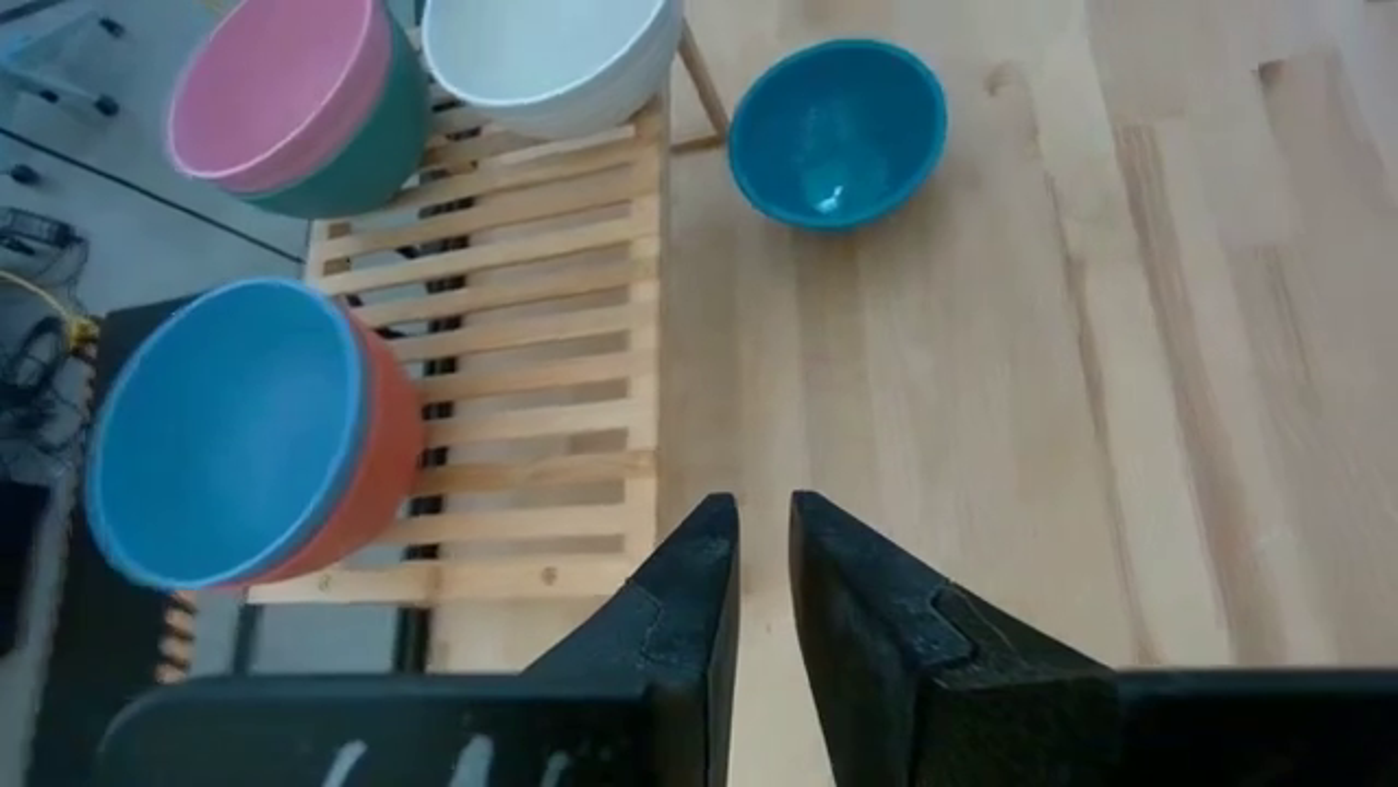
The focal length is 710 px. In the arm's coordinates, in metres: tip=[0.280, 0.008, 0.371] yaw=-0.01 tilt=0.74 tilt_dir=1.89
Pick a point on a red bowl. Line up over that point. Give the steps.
Red bowl: pixel (376, 468)
Where the gripper would land: (893, 622)
Error right in the image ≈ -0.219 m
Error up in the image ≈ 0.062 m
Image right, in the arm's axes = (cos(yaw), sin(yaw)) = (cos(-0.01), sin(-0.01)) = (1.000, -0.010)
Image up, in the arm's axes = (-sin(yaw), cos(yaw)) = (0.010, 1.000)
Move = error right × image right + error up × image up = -0.219 × (1.000, -0.010) + 0.062 × (0.010, 1.000) = (-0.218, 0.064) m
Target = tip + move = (0.280, 0.008) + (-0.218, 0.064) = (0.062, 0.072) m
Distance to move = √((-0.218)² + 0.064²) = 0.227 m
Lined up before moving (within 0.02 m)? 0.227 ≥ 0.02, so no
